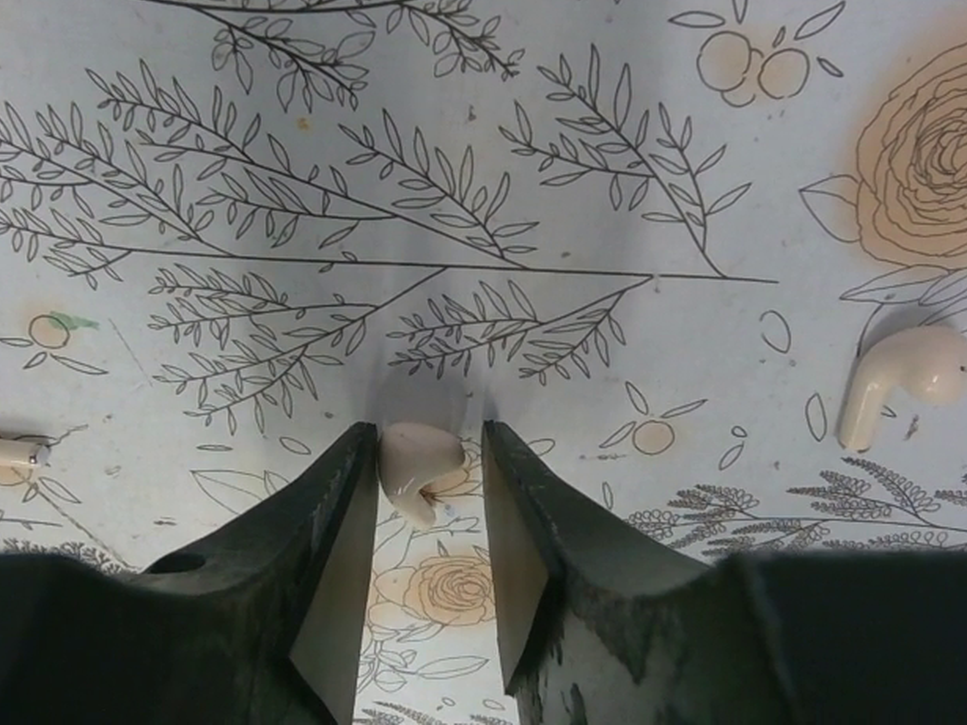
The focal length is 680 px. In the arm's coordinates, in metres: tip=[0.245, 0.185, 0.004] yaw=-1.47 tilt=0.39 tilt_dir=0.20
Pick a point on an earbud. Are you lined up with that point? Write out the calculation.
Earbud: pixel (919, 362)
Going straight down, the gripper lands at: (428, 438)
Gap right in the picture ~ 0.095 m
Gap up in the picture ~ 0.024 m
Picture right, in the arm's axes = (cos(yaw), sin(yaw)) = (cos(-1.47), sin(-1.47)) = (0.101, -0.995)
Picture up, in the arm's axes = (-sin(yaw), cos(yaw)) = (0.995, 0.101)
Move = gap right * picture right + gap up * picture up = 0.095 * (0.101, -0.995) + 0.024 * (0.995, 0.101) = (0.033, -0.092) m
Target = tip + move = (0.245, 0.185) + (0.033, -0.092) = (0.278, 0.093) m
Length of the move = sqrt(0.033**2 + (-0.092)**2) = 0.098 m
Lined up (within 0.02 m)? 0.098 >= 0.02, so no
